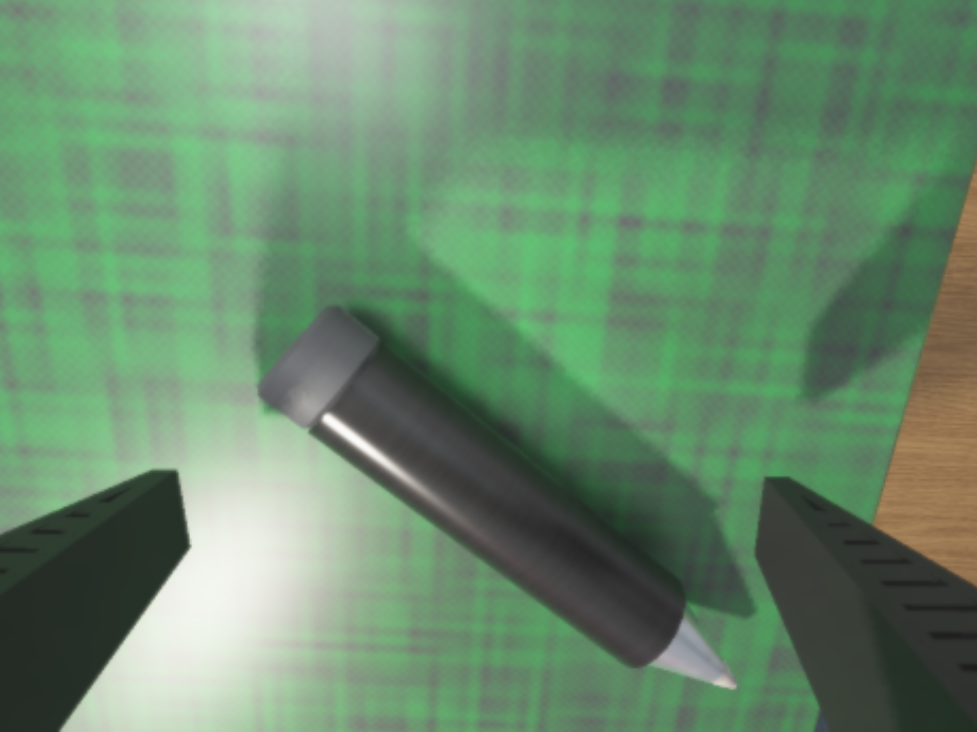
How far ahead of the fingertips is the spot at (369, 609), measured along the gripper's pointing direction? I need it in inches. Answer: Still 0.7 in.
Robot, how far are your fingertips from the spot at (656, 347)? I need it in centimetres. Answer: Around 4.1 cm to the spot at (656, 347).
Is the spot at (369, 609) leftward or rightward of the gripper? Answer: Left!
